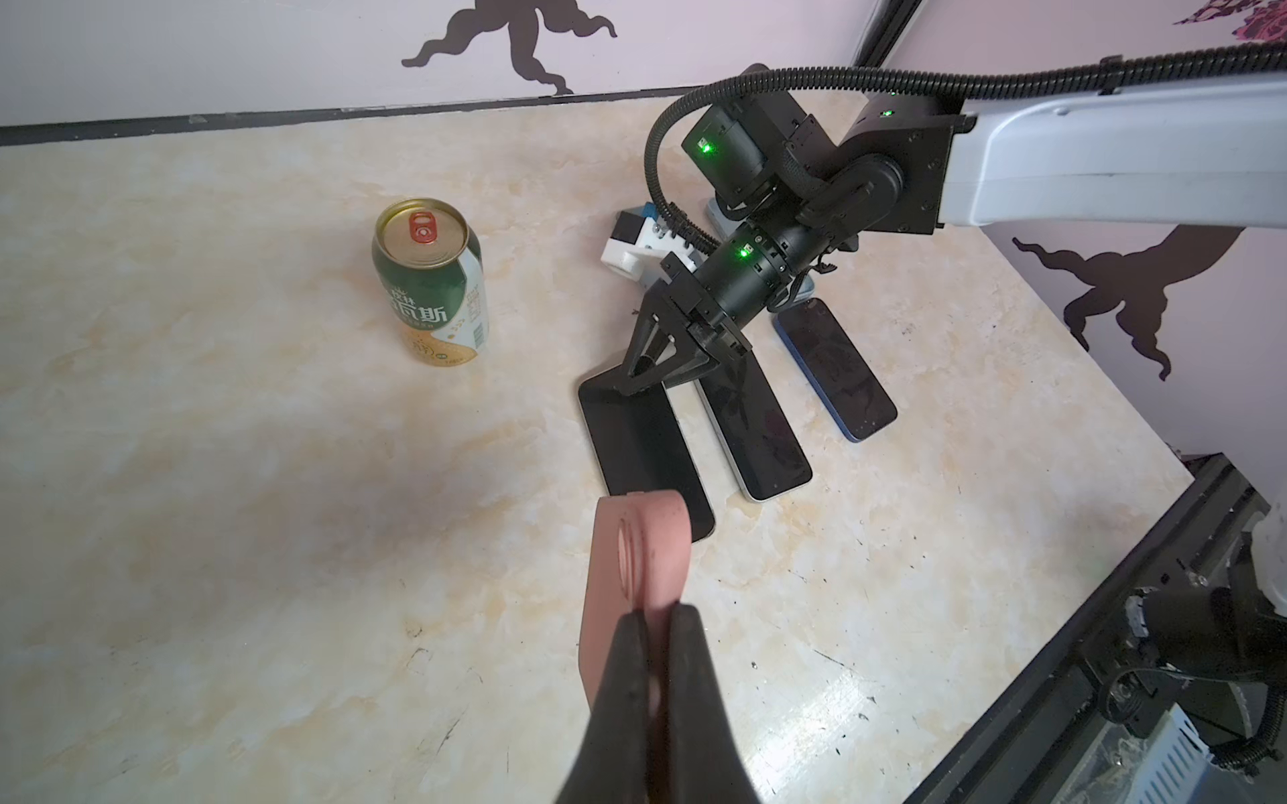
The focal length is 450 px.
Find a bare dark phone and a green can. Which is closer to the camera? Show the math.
Bare dark phone: at (641, 450), depth ≈ 37.4 cm
Green can: at (426, 252), depth ≈ 28.0 cm
Comparison: 28.0 < 37.4
Answer: green can
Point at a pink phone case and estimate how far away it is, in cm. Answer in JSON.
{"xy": [641, 548], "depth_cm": 9.7}
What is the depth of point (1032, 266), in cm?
69.2
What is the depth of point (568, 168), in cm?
50.5
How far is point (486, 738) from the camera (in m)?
0.275
